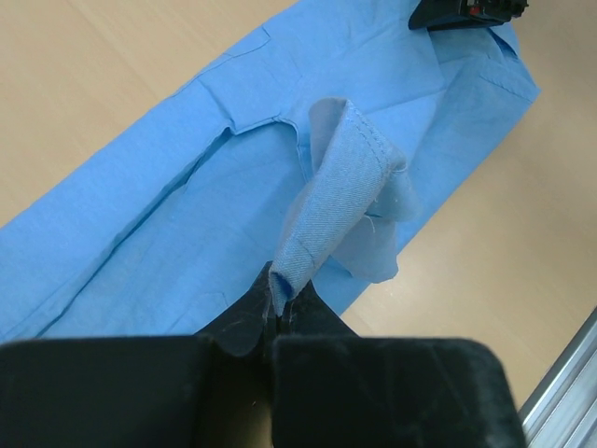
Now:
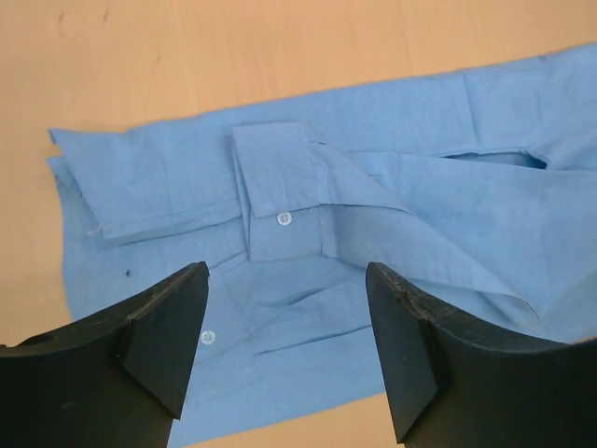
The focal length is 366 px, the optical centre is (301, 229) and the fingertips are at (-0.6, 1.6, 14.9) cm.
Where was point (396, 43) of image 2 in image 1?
[133, 85]
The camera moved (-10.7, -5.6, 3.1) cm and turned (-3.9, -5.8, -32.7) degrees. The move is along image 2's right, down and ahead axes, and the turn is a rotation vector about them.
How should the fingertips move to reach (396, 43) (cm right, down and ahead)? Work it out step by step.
Match in image 1: (133, 85)
Lens distortion: small
Without the rotation = (133, 85) rotated by (3.9, 5.8, 32.7) degrees = (279, 2)
Shift in x = 279 - 396 = -117 px
Pixels from centre = 279 - 301 = -22 px
Depth = (focal length * move right - pixels from centre * move ahead) / shift = (366 * (-10.7) - (-22) * 3.1) / (-117) = (-3916.2 - (-68.2)) / (-117) = -3848 / (-117) = 32.9 cm
Right of the camera ≈ 8.7 cm
Down from the camera ≈ -16.9 cm
From the fingertips = (right, down, depth) - fingertips = (8.7, -16.9, 32.9) - (-0.6, 1.6, 14.9) = (9.3, -18.5, 18.0) cm
Would closing now pinch that exact spot? no
